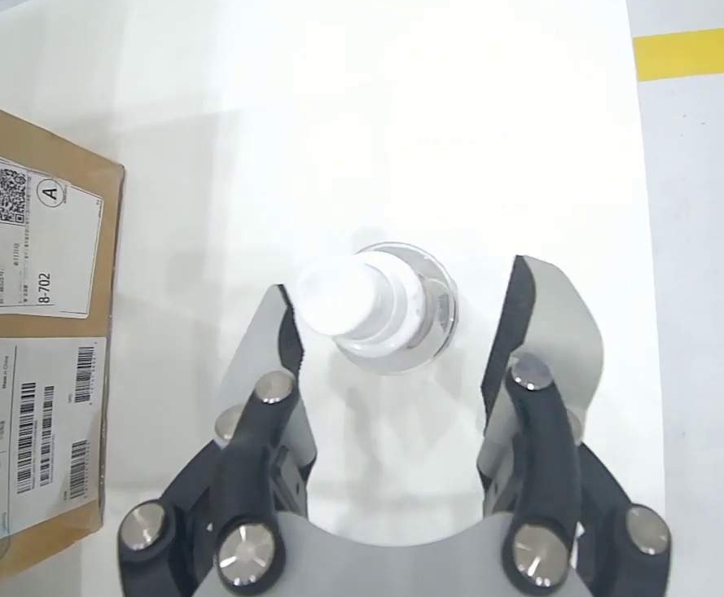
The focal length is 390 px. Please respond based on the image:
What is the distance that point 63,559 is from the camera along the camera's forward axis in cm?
26.7

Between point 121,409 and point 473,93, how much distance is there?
0.906 ft

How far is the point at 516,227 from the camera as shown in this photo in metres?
0.190

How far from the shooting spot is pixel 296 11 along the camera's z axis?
234mm

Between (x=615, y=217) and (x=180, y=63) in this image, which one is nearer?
(x=615, y=217)

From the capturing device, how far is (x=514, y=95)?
192 mm

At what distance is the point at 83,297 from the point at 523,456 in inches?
10.67

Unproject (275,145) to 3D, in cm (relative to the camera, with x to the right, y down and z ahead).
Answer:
(-5.3, -8.8, 23.5)

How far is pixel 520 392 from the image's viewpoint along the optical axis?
0.074 m

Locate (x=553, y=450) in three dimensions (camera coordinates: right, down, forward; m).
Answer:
(0.032, 0.027, 0.065)

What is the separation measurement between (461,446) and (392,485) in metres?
0.041

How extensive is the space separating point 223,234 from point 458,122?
151mm

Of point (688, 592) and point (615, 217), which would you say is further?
point (688, 592)

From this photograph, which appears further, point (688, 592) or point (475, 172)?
point (688, 592)

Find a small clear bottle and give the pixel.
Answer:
(383, 327)

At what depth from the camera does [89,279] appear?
0.841ft

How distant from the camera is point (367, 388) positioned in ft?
0.694

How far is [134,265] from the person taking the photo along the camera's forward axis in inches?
10.30
